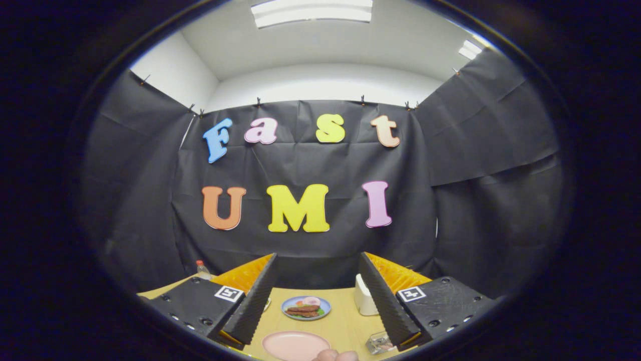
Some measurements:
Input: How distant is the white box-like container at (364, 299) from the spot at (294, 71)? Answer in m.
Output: 2.308 m
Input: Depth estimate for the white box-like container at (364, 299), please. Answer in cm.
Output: 39.7 cm
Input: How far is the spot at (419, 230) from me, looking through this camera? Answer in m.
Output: 0.813 m
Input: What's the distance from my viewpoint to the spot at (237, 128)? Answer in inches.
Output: 39.7 in
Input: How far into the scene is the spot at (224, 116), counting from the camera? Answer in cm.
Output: 104.3 cm
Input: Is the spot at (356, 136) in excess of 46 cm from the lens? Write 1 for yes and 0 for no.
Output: 1
